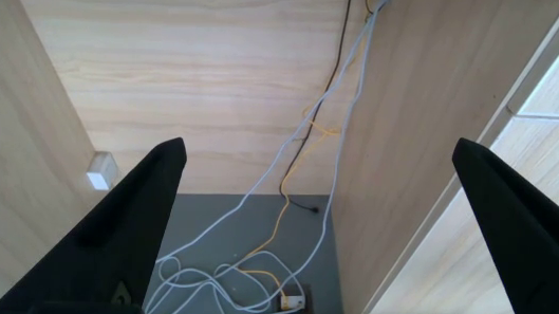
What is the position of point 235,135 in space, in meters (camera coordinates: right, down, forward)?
(-0.120, -0.054, 1.009)

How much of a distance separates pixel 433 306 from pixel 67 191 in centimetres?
87.5

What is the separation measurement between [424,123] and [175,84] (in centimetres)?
60.3

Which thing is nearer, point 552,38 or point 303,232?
point 552,38

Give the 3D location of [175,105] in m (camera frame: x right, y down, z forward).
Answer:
(-0.261, -0.128, 0.940)

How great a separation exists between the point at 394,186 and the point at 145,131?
686 millimetres

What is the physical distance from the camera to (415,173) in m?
0.548

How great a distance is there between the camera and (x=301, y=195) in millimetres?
1189

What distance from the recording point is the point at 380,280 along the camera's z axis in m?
0.688

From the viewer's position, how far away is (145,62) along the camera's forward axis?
0.854m

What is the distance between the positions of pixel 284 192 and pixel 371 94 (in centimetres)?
51.1

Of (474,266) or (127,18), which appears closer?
(474,266)

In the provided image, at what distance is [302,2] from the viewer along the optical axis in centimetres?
74.7

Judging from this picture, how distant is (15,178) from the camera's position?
0.748 meters

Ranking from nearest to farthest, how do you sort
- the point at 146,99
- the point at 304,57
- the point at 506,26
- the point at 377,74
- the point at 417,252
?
1. the point at 506,26
2. the point at 417,252
3. the point at 377,74
4. the point at 304,57
5. the point at 146,99

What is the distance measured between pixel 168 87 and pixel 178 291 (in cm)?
54.8

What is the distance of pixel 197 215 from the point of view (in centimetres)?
113.6

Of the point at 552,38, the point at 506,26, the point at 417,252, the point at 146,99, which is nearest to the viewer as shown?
the point at 552,38

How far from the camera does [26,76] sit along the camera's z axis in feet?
2.554

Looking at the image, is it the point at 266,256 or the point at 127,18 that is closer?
the point at 127,18

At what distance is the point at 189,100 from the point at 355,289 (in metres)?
0.616

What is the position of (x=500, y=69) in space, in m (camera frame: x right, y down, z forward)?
(0.222, -0.088, 0.357)

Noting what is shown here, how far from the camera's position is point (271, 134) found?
1003 millimetres
